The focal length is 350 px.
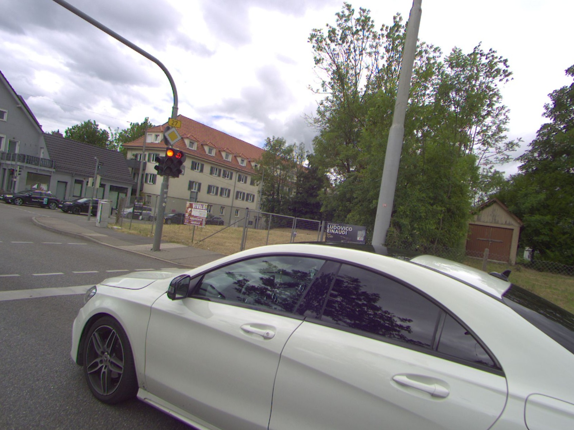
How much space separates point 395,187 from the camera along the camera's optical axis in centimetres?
948

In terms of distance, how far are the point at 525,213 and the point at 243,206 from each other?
48076 mm

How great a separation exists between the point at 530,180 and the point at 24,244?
82.1 ft

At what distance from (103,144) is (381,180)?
51996 millimetres

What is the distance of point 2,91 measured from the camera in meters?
36.8

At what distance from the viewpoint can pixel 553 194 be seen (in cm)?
2020

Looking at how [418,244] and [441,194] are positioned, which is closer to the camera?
[418,244]

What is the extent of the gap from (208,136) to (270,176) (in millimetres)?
21642

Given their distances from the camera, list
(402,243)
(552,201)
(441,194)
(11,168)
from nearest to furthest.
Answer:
1. (402,243)
2. (441,194)
3. (552,201)
4. (11,168)

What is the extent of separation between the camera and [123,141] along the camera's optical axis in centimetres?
6067

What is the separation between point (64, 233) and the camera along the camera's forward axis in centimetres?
1331

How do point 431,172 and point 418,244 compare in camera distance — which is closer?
point 418,244

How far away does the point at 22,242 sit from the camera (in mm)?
10231

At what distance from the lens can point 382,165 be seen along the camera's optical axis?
1053 cm

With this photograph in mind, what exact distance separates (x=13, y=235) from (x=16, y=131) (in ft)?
113

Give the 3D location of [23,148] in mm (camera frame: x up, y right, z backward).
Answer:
(6717, -27868, -38688)

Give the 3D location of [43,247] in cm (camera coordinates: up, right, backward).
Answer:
(-85, -664, -991)

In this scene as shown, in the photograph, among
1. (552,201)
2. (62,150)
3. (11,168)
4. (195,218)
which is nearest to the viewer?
(195,218)

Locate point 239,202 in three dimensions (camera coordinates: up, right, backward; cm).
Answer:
(199, -829, -6235)

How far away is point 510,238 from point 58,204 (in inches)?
1435

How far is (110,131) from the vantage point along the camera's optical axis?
60.5m

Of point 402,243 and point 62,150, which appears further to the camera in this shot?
point 62,150

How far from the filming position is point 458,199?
11.3 m
